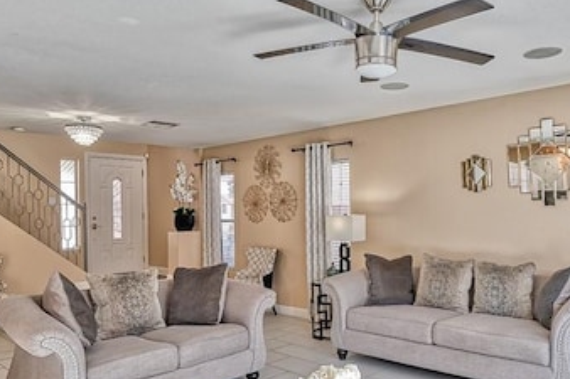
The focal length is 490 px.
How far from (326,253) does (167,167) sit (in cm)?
394

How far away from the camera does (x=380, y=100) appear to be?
497 cm

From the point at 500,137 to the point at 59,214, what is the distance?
630cm

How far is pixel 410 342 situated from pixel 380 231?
1816mm

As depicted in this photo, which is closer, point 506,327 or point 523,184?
point 506,327

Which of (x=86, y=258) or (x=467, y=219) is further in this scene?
(x=86, y=258)

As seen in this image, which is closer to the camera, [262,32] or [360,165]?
[262,32]

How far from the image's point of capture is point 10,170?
741 cm

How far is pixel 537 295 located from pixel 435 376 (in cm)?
111

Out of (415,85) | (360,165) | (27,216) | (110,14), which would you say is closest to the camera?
(110,14)

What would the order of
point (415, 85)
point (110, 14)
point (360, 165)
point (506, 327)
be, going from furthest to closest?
point (360, 165)
point (415, 85)
point (506, 327)
point (110, 14)

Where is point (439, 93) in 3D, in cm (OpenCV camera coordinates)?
(148, -91, 466)

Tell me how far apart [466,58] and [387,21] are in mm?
555

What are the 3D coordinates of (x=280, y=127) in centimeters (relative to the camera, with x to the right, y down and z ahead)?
(-3, -79, 642)

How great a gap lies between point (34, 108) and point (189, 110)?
5.21 ft

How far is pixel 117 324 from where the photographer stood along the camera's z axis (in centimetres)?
383

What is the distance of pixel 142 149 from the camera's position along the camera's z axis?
878cm

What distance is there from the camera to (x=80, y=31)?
10.5 feet

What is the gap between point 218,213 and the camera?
7.88 metres

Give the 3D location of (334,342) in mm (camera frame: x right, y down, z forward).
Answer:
(492, 1501, 4702)

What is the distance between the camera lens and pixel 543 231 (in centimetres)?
435

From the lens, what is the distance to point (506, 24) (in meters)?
2.92

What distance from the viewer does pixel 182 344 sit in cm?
363
